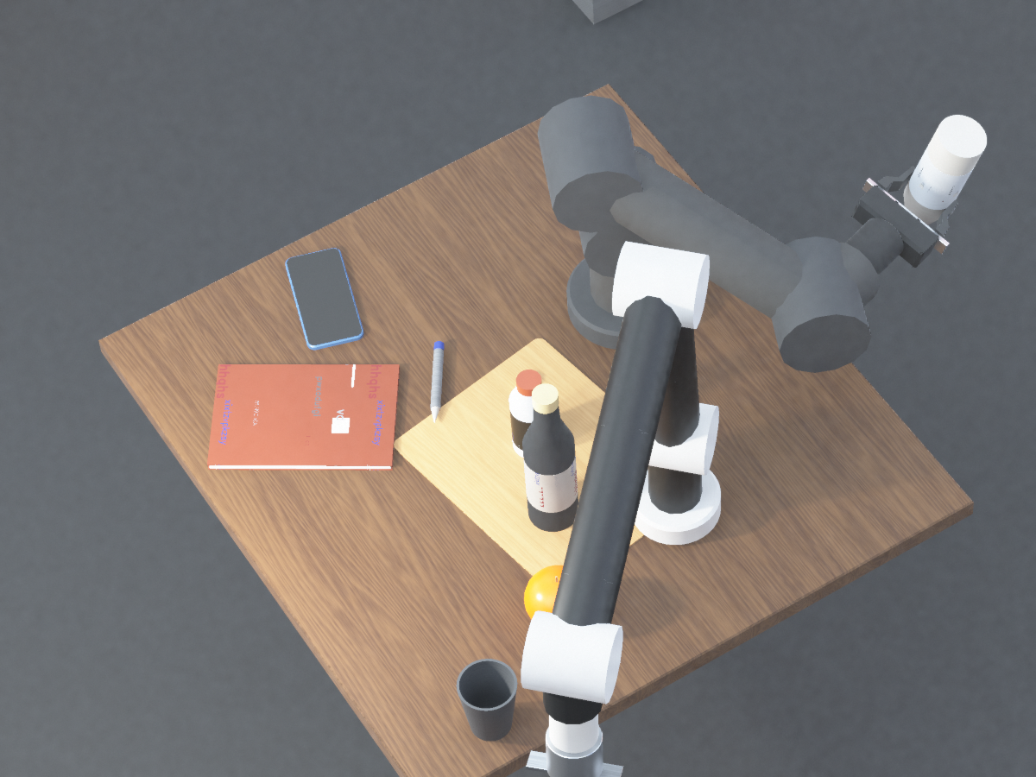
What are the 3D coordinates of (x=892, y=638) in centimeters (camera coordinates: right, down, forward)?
(51.6, 34.5, 484.4)

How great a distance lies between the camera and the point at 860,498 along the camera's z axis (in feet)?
13.555

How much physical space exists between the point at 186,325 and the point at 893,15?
5.386ft

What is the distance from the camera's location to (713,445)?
13.213 ft

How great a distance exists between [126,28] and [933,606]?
1.655 m

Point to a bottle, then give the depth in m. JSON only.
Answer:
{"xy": [944, 167], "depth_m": 4.138}

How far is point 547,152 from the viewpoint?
4080 millimetres

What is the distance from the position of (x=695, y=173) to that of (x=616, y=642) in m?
1.879

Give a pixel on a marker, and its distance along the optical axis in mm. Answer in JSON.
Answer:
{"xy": [437, 378], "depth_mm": 4249}

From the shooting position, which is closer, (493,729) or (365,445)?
(493,729)

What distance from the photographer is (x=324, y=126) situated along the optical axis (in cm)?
545.5

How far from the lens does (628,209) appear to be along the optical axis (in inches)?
160.06

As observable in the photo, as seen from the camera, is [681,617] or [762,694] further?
[762,694]

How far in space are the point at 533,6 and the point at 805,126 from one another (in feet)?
1.632

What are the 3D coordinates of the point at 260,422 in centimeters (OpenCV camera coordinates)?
(-31.0, 4.1, 422.9)

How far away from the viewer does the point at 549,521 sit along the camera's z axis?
4104 mm

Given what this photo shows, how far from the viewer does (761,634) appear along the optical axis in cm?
485.8

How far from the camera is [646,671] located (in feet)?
13.135

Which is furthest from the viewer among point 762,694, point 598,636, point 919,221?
point 762,694
